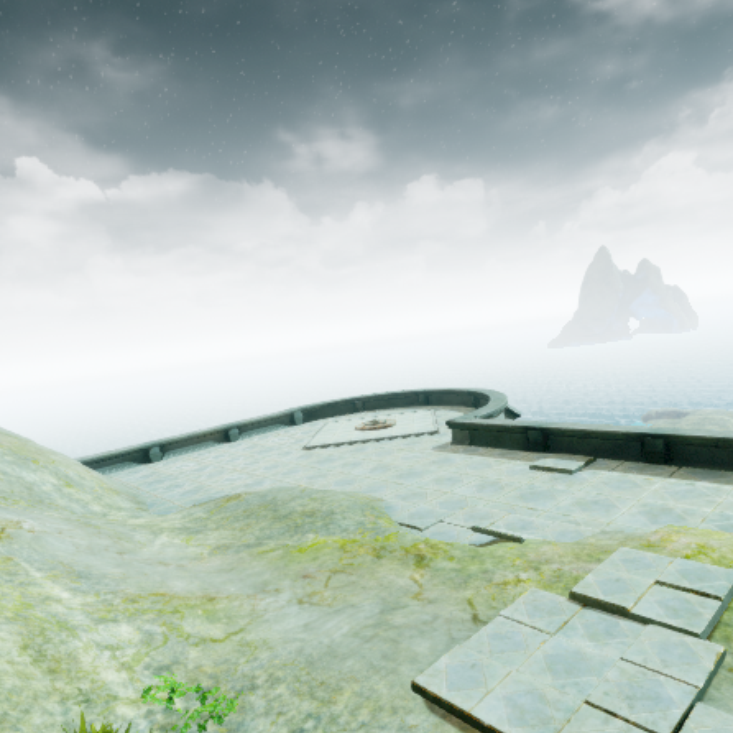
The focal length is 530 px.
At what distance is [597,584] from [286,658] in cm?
414

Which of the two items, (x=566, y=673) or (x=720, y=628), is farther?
(x=720, y=628)

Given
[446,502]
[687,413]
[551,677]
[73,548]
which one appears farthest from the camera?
[687,413]

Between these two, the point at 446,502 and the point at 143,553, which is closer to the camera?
the point at 143,553

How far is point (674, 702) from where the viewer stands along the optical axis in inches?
182

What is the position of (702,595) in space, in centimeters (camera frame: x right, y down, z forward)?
(416, 287, 608)

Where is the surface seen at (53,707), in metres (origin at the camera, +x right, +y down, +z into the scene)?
(-3.15, 3.51, 5.52)

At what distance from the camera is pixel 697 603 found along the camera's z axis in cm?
595

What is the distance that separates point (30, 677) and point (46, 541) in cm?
396

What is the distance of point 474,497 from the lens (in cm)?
1317

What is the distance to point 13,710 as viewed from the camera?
5302 mm

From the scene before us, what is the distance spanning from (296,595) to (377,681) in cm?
267

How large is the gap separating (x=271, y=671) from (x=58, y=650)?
245cm

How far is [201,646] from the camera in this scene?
22.7ft

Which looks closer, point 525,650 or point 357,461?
point 525,650

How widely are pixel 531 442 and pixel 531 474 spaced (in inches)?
90.8

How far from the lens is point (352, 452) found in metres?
20.2

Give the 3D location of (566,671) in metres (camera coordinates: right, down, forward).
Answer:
(2.13, 3.27, 5.32)

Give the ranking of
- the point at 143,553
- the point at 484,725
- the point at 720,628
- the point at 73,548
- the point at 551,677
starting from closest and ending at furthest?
the point at 484,725 → the point at 551,677 → the point at 720,628 → the point at 73,548 → the point at 143,553

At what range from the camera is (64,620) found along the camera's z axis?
6854mm

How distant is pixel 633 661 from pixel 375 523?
6.48 metres

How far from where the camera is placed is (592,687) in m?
5.02

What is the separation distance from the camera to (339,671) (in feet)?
20.2
